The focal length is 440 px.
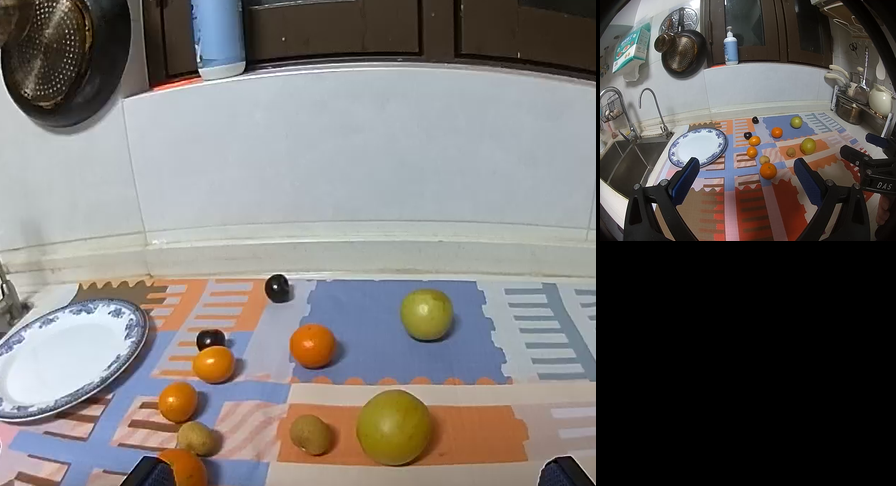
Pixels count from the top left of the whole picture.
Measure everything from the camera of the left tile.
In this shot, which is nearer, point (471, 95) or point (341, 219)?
point (471, 95)

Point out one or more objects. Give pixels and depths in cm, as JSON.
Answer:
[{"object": "larger green fruit", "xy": [395, 427], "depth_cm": 24.8}, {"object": "blue-rimmed white plate", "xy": [1, 394], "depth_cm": 36.5}]

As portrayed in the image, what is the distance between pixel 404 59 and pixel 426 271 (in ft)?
0.874

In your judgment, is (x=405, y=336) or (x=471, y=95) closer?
(x=405, y=336)

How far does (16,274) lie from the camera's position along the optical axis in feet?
2.095

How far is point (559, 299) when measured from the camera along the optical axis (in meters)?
0.427

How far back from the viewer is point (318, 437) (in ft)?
0.888

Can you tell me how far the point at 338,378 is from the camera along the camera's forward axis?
35.4 cm

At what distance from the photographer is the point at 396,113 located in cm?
47.1

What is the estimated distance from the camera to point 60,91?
1.576 feet

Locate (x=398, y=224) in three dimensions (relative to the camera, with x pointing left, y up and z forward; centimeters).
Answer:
(-11.8, 2.3, 52.0)

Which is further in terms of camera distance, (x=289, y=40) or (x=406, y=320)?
(x=289, y=40)

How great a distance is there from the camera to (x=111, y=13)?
0.446m

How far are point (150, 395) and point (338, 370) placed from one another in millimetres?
168

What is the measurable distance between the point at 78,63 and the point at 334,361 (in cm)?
45.5

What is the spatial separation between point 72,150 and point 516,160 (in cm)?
57.0

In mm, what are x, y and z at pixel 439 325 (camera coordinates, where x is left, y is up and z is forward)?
(-124, -71, 370)

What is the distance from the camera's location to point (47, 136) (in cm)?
55.1
